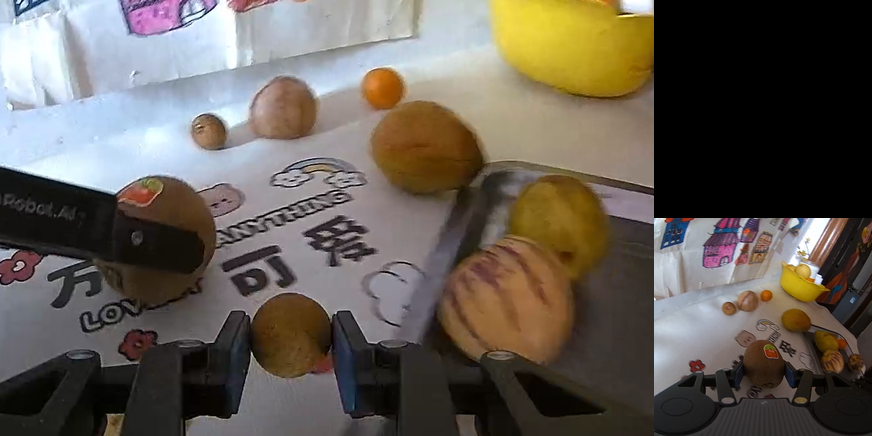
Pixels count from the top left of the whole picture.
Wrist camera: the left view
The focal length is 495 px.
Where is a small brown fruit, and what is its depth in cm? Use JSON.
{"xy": [290, 335], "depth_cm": 12.8}
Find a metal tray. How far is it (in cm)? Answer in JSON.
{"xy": [641, 206], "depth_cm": 24.3}
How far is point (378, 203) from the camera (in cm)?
28.5
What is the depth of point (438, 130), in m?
0.256
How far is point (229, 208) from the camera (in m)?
0.291
